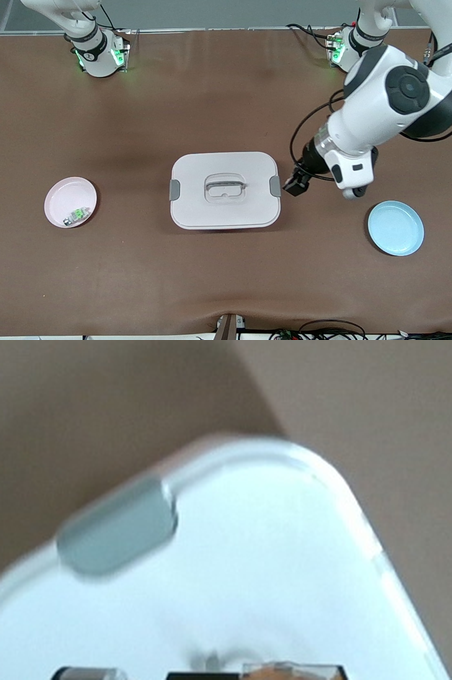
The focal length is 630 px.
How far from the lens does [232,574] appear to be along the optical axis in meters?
0.356

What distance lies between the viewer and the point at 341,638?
1.246 feet

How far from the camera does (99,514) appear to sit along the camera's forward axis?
0.338 metres

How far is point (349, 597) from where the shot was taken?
0.370 metres

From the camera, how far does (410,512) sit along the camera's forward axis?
0.525 meters

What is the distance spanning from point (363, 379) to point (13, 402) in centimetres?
26.0

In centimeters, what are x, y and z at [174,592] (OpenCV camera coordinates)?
(-2.9, 4.6, 35.5)

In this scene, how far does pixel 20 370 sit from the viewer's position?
1.491 feet

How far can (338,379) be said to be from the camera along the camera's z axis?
482 mm

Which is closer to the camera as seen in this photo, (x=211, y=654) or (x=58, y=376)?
(x=211, y=654)

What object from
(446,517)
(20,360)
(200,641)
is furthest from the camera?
(446,517)

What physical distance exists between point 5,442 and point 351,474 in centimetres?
26.7

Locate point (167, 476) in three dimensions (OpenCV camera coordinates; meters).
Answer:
(-0.031, -0.018, 0.343)

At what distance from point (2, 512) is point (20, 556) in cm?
3.8

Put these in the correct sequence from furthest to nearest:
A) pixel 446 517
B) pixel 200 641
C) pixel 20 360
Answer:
1. pixel 446 517
2. pixel 20 360
3. pixel 200 641

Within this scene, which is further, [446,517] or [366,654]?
[446,517]

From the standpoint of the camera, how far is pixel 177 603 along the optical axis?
35.8 cm

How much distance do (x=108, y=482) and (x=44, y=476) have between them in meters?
0.047

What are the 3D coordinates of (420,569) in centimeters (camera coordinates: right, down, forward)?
(16.9, 5.2, 54.5)

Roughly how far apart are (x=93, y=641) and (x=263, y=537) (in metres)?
0.114

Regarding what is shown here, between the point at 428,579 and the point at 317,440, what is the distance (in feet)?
0.542

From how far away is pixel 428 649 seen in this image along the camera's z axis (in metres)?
0.393
